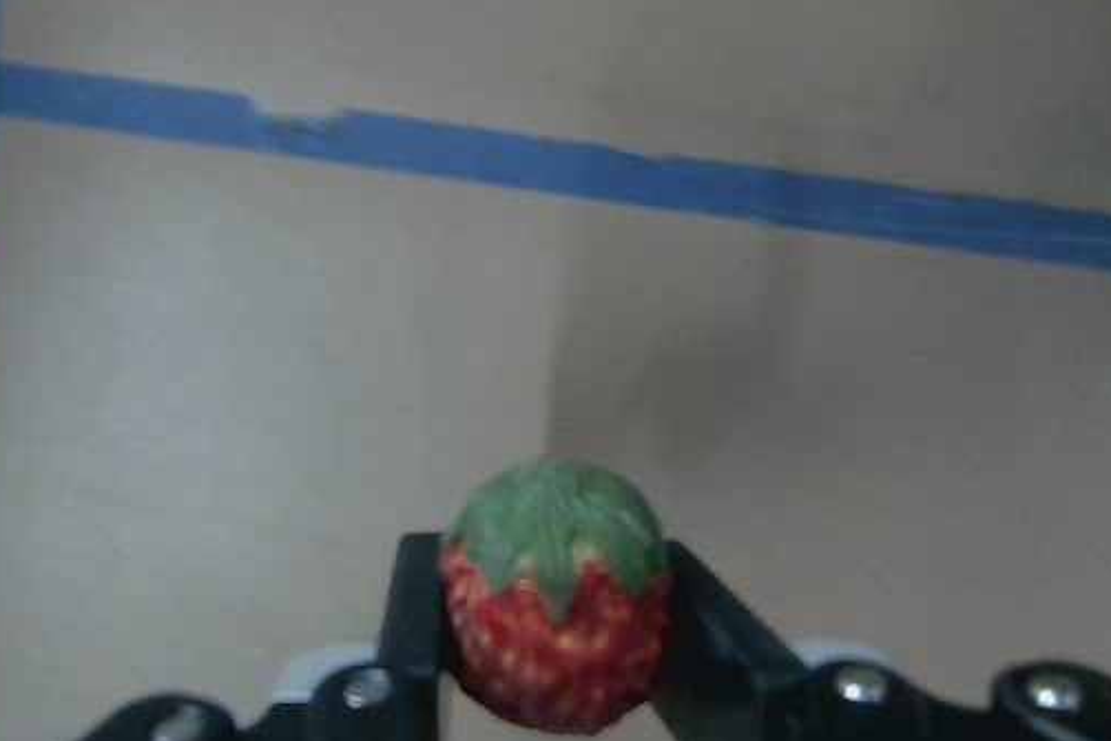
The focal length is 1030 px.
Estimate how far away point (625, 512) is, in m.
0.130
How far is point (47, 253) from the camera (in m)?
0.193
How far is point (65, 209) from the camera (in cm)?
19.2
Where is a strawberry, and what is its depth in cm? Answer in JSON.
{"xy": [558, 582], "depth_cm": 12.1}
